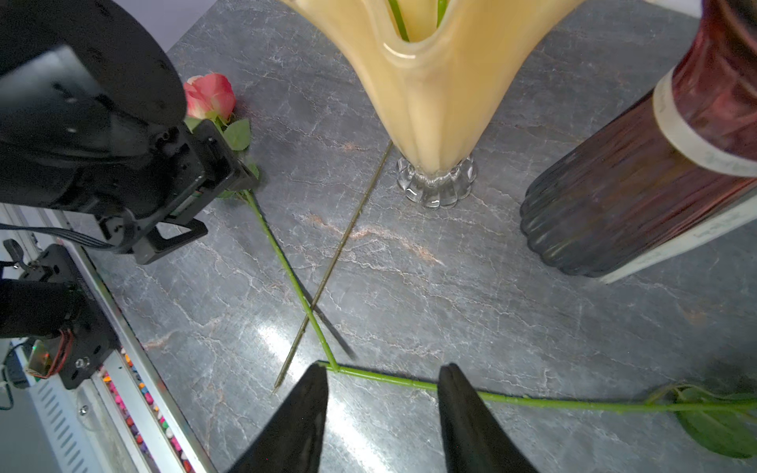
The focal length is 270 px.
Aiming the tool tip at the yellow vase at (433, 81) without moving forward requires 23 mm to the right and 90 mm up.
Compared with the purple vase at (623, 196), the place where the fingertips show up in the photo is lower.
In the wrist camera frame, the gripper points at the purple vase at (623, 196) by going up.
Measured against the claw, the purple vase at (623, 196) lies right.
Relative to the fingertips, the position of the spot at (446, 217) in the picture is higher.
